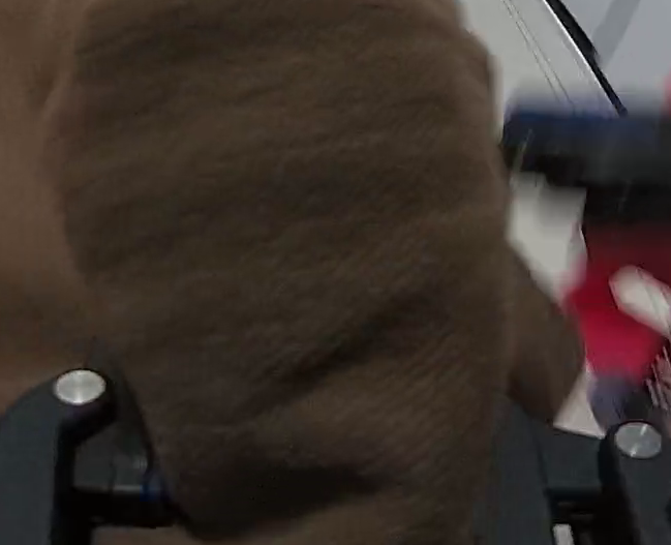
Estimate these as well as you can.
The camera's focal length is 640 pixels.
What's the distance to the surface at x=526, y=432 from the camera position?
The distance between the lens and the surface at x=526, y=432 is 8.5 centimeters.
Next, the distance between the surface at x=280, y=355 and the surface at x=105, y=409.
A string stretched from the surface at x=280, y=355 to the surface at x=105, y=409 would measure 3.0 centimeters.
How far is the surface at x=400, y=463 from me, looking through this camera?
The surface at x=400, y=463 appears at a camera distance of 7.0 centimeters.
what's the real distance the surface at x=526, y=432 to the surface at x=473, y=173
The surface at x=526, y=432 and the surface at x=473, y=173 sit about 3.8 centimeters from each other.
At what distance from the camera does the surface at x=324, y=256 appear?
The surface at x=324, y=256 appears at a camera distance of 7.1 centimeters.
